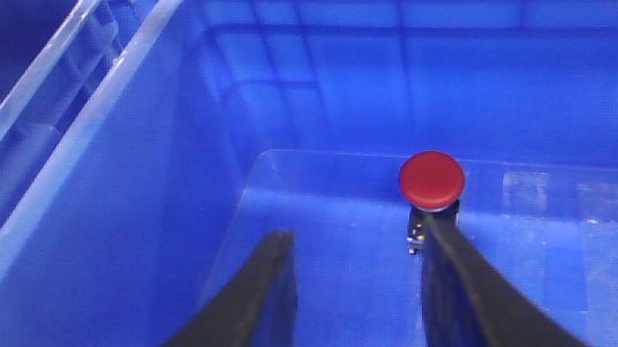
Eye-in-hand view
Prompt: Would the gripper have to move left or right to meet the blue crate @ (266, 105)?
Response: left

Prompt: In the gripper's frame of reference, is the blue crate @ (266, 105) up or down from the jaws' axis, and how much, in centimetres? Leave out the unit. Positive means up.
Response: -6.6

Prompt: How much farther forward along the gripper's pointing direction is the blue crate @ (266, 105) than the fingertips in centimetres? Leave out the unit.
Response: 28.6

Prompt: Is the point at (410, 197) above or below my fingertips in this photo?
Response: above

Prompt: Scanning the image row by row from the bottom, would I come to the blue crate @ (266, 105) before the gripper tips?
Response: no

